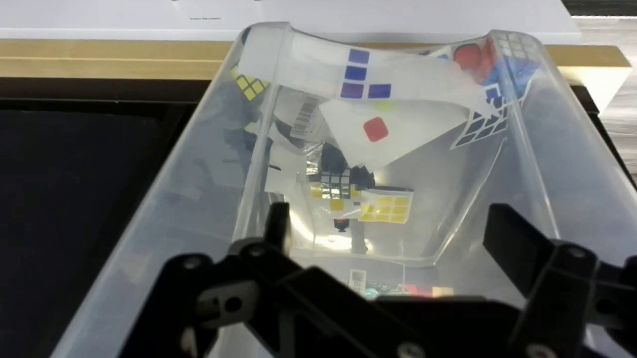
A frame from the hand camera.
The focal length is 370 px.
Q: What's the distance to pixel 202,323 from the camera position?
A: roughly 10.2 cm
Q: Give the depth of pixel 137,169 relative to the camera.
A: roughly 31.9 cm
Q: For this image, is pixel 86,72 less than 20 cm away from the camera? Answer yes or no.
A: no
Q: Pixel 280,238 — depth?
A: roughly 12.7 cm
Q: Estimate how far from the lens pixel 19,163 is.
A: roughly 33.8 cm
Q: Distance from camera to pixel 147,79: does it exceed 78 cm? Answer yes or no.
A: no
